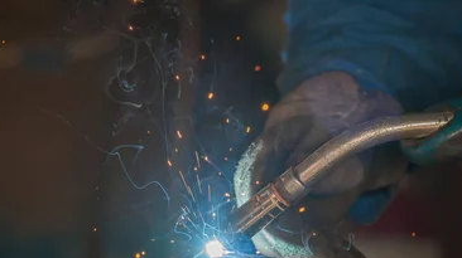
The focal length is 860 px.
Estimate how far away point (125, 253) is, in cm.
95.0
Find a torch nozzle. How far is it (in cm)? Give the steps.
Location: (326, 162)
Opposite edges: (230, 225), (452, 112)
Size in pixels = √((452 − 230)² + (225 − 112)²) = 249 px
Actual size ≈ 18.3 cm
Distance from the camera = focal length × actual size / size in pixels = 860 × 18.3 / 249 = 63.2 cm
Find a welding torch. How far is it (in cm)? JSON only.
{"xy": [415, 139], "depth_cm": 66.9}
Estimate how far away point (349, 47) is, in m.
0.783
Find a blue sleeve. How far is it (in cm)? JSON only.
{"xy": [398, 28], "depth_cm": 80.5}
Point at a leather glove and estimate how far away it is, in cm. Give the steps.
Location: (298, 142)
Opposite edges: (285, 256), (349, 74)
Size in pixels = √((349 − 285)² + (256 − 74)²) = 193 px
Actual size ≈ 16.4 cm
Distance from the camera = focal length × actual size / size in pixels = 860 × 16.4 / 193 = 73.1 cm
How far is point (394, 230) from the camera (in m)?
1.087
